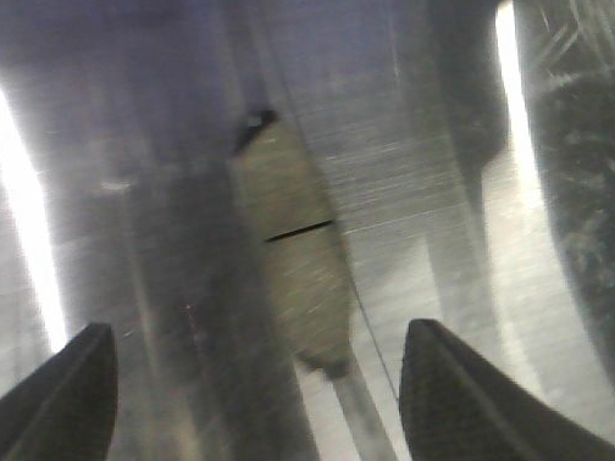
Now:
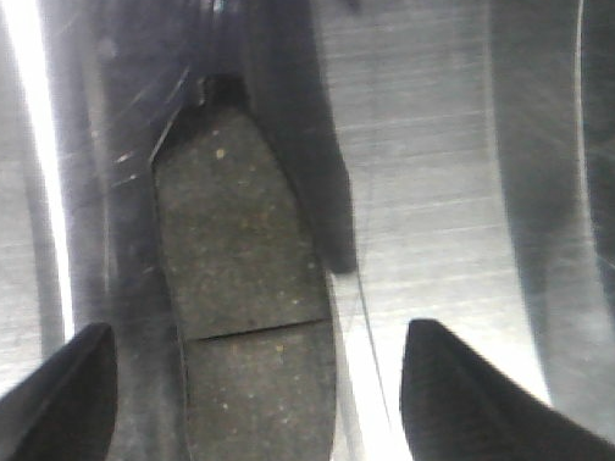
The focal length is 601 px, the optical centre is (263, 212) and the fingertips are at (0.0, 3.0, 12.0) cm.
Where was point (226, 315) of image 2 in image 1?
[281, 223]
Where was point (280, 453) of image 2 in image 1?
[321, 297]
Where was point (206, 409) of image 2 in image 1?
[277, 276]
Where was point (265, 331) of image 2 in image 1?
[303, 229]
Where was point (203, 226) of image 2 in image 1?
[265, 177]
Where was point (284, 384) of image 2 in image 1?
[317, 257]
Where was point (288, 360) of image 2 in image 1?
[318, 243]
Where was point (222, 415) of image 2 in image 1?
[286, 279]
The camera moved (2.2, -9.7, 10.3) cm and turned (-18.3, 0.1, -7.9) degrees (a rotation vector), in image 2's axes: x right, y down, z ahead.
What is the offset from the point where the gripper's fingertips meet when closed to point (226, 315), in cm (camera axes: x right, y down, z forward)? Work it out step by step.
Same point in image 1: (281, 223)
Lens distortion: small
With the camera's turn undone = (281, 223) rotated by (18.3, -0.1, 7.9) degrees = (293, 29)
Shift in y = 29 − 315 = -286 px
Pixels from centre = 29 − 212 = -183 px
Depth = (focal length × move down − pixels from centre × move ahead) ÷ shift = (601 × (-9.7) − (-183) × 10.3) ÷ (-286) = (-5829.7 − (-1884.9)) ÷ (-286) = -3944.8 ÷ (-286) = 13.8 cm
Right of the camera = (x − centre x) × depth ÷ focal length = (226 − 263) × 13.8 ÷ 601 = -0.8 cm
Down from the camera = (y − centre y) × depth ÷ focal length = (315 − 212) × 13.8 ÷ 601 = 2.4 cm
From the fingertips = (right, down, depth) − fingertips = (-0.8, 2.4, 13.8) − (0.0, 3.0, 12.0) = (-0.8, -0.6, 1.8) cm
Between the fingers? no
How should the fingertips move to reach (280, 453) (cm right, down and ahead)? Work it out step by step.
Same point in image 1: (321, 297)
Lens distortion: small
With the camera's turn undone = (321, 297) rotated by (18.3, -0.1, 7.9) degrees = (321, 111)
Shift in y = 111 − 453 = -342 px
Pixels from centre = 111 − 212 = -101 px
Depth = (focal length × move down − pixels from centre × move ahead) ÷ shift = (601 × (-9.7) − (-101) × 10.3) ÷ (-342) = (-5829.7 − (-1040.3)) ÷ (-342) = -4789.4 ÷ (-342) = 14.0 cm
Right of the camera = (x − centre x) × depth ÷ focal length = (280 − 263) × 14.0 ÷ 601 = 0.4 cm
Down from the camera = (y − centre y) × depth ÷ focal length = (453 − 212) × 14.0 ÷ 601 = 5.6 cm
From the fingertips = (right, down, depth) − fingertips = (0.4, 5.6, 14.0) − (0.0, 3.0, 12.0) = (0.4, 2.6, 2.0) cm
Between the fingers? no
